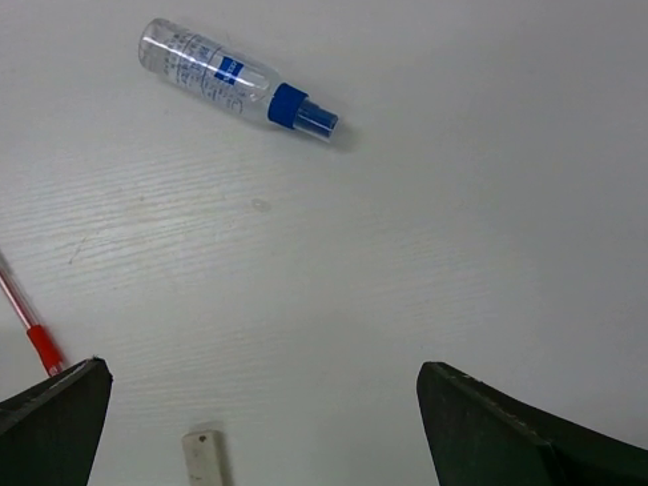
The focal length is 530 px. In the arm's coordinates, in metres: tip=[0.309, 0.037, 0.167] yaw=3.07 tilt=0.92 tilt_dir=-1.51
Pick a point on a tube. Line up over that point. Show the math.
Tube: pixel (232, 81)
Going straight down, the gripper lands at: (313, 349)
Gap right in the image ≈ -0.042 m
Gap up in the image ≈ 0.153 m
Image right, in the arm's axes = (cos(yaw), sin(yaw)) = (cos(3.07), sin(3.07)) = (-0.997, 0.072)
Image up, in the arm's axes = (-sin(yaw), cos(yaw)) = (-0.072, -0.997)
Move = gap right × image right + gap up × image up = -0.042 × (-0.997, 0.072) + 0.153 × (-0.072, -0.997) = (0.031, -0.156) m
Goal = tip + move = (0.309, 0.037) + (0.031, -0.156) = (0.340, -0.119) m
Distance to move = √(0.031² + (-0.156)²) = 0.159 m
Lined up already (within 0.02 m)? 0.159 ≥ 0.02, so no
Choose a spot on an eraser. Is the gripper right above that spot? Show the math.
Eraser: pixel (208, 477)
Going straight down, the gripper lands at: (313, 349)
Gap right in the image ≈ -0.061 m
Gap up in the image ≈ -0.075 m
Image right, in the arm's axes = (cos(yaw), sin(yaw)) = (cos(3.07), sin(3.07)) = (-0.997, 0.072)
Image up, in the arm's axes = (-sin(yaw), cos(yaw)) = (-0.072, -0.997)
Move = gap right × image right + gap up × image up = -0.061 × (-0.997, 0.072) + (-0.075) × (-0.072, -0.997) = (0.066, 0.070) m
Goal = tip + move = (0.309, 0.037) + (0.066, 0.070) = (0.375, 0.107) m
Distance to move = √(0.066² + 0.070²) = 0.096 m
Lined up (within 0.02 m)? 0.096 ≥ 0.02, so no
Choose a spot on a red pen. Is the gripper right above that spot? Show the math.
Red pen: pixel (13, 301)
Going straight down, the gripper lands at: (313, 349)
Gap right in the image ≈ -0.196 m
Gap up in the image ≈ 0.031 m
Image right, in the arm's axes = (cos(yaw), sin(yaw)) = (cos(3.07), sin(3.07)) = (-0.997, 0.072)
Image up, in the arm's axes = (-sin(yaw), cos(yaw)) = (-0.072, -0.997)
Move = gap right × image right + gap up × image up = -0.196 × (-0.997, 0.072) + 0.031 × (-0.072, -0.997) = (0.193, -0.045) m
Goal = tip + move = (0.309, 0.037) + (0.193, -0.045) = (0.502, -0.008) m
Distance to move = √(0.193² + (-0.045)²) = 0.198 m
Lined up (within 0.02 m)? 0.198 ≥ 0.02, so no
